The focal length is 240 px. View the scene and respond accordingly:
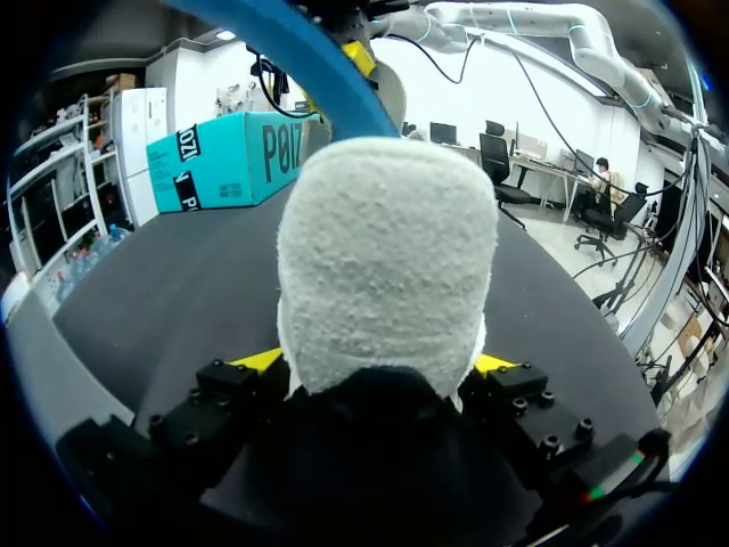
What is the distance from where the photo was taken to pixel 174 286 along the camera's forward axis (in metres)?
0.17

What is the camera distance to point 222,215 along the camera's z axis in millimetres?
325

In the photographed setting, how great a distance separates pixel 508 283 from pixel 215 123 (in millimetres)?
448

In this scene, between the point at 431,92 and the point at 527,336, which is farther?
the point at 431,92

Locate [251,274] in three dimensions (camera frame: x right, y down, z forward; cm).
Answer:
(-10.7, 0.5, 19.9)

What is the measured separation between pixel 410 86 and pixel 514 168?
66.72 inches

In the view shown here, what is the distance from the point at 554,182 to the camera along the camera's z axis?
2829 mm

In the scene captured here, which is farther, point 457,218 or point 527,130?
point 527,130

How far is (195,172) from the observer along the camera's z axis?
312mm

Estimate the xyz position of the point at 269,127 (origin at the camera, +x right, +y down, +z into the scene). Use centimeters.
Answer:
(-17.7, -24.9, 34.4)

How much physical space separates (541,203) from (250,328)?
4179mm

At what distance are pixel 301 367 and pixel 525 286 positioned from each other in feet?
0.70

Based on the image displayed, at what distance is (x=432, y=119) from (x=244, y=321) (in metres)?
3.18

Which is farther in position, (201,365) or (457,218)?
(201,365)

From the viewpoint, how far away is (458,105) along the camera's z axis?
94.48 inches

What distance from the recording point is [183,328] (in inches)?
5.39

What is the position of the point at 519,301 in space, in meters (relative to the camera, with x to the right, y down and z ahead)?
(0.130, 0.029, 0.177)

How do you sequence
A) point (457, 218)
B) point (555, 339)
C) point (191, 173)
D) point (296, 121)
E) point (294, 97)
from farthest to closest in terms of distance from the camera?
point (294, 97), point (296, 121), point (191, 173), point (555, 339), point (457, 218)

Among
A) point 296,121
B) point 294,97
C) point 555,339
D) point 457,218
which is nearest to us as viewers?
point 457,218

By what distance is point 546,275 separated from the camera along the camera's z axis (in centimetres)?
21.3

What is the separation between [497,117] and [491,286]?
3428 mm

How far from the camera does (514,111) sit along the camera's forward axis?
92.29 inches

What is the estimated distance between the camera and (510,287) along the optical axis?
0.19 m
